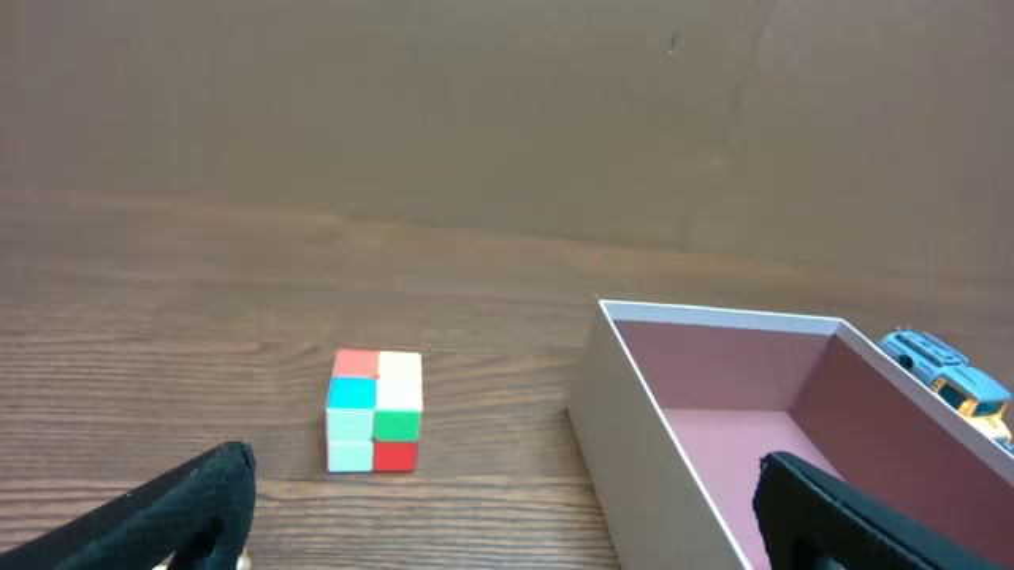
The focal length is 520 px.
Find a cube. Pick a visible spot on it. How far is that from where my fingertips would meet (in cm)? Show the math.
Where the fingertips would meet: pixel (504, 468), depth ≈ 9.5 cm
Cube: pixel (374, 388), depth ≈ 28.2 cm
Forward = object depth − fingertip depth = 28.2 − 9.5 = 18.7 cm
Right of the fingertips ≈ -7.3 cm
Down from the fingertips ≈ 2.2 cm
Total distance = √(forward² + right² + down²) = √(18.7² + (-7.3)² + 2.2²) = 20.2 cm
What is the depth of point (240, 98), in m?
0.512
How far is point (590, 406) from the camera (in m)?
0.333
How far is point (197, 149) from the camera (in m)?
0.530
